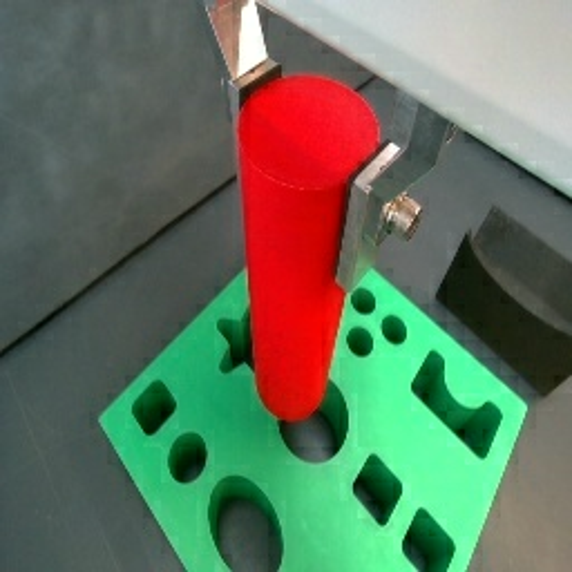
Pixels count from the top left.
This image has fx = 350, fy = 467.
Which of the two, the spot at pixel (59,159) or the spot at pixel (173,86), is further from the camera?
The spot at pixel (173,86).
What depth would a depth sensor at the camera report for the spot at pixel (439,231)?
42 cm.
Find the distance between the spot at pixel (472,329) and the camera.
35 cm.
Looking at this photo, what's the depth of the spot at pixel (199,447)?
26 cm.
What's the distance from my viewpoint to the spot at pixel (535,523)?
27 cm.
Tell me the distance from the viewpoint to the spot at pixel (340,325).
29 cm.
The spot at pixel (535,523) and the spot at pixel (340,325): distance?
19 cm.
